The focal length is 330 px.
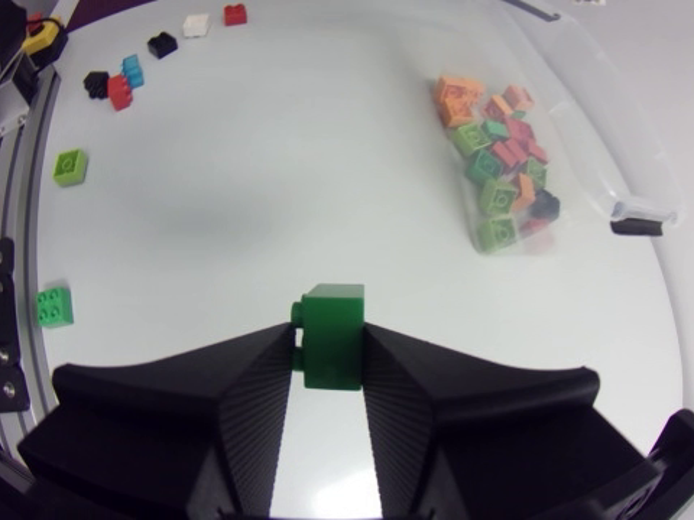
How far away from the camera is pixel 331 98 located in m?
0.34

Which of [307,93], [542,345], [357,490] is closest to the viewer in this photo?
[357,490]

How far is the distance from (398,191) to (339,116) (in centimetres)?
10.7

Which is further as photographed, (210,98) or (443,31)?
(443,31)

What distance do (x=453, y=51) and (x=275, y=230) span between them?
414mm

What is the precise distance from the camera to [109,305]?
0.23 m

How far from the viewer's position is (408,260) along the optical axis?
0.30 meters

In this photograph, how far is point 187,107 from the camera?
303 mm

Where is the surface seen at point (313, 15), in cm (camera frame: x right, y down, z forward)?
(-4.7, -36.9, 39.5)

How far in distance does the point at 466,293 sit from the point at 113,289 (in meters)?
0.32

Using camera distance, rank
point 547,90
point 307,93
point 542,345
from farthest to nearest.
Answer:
point 307,93 → point 542,345 → point 547,90

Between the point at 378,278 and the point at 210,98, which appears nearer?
the point at 378,278

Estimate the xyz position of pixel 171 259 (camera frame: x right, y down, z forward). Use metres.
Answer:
(-0.150, 0.001, 0.254)

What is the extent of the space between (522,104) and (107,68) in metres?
0.49

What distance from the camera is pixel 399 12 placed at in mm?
443

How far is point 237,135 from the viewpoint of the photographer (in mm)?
303

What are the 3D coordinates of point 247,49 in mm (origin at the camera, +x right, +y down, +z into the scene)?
(-125, -270, 347)

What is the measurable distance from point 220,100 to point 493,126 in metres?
0.28

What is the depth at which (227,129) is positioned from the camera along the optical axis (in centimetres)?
30.4

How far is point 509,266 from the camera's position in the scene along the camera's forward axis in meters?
0.32

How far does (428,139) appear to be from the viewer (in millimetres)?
350

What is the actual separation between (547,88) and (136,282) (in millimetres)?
351

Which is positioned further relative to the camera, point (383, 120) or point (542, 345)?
point (383, 120)
